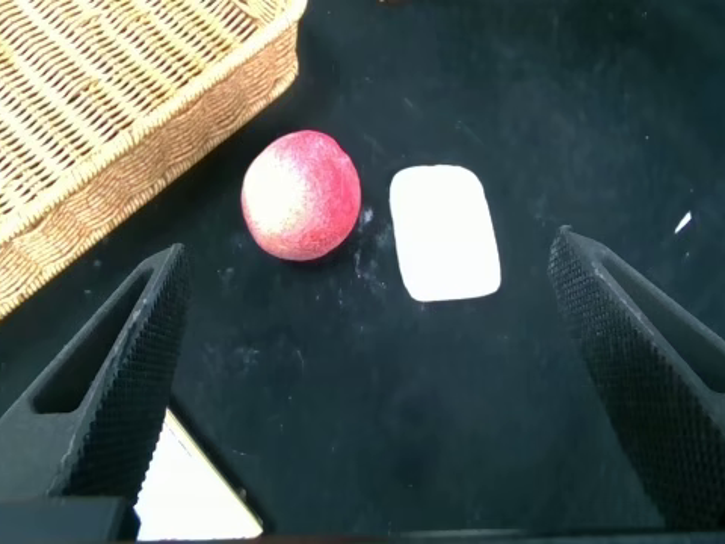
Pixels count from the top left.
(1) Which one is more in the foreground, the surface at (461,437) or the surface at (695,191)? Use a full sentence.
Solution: Of the two, the surface at (461,437) and the surface at (695,191), the one nearest the camera is the surface at (461,437).
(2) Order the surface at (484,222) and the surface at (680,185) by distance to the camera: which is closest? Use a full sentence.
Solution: Between the surface at (484,222) and the surface at (680,185), the one more in the foreground is the surface at (484,222).
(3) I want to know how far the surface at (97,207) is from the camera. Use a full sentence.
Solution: The estimated depth of the surface at (97,207) from the camera is 10.2 inches.
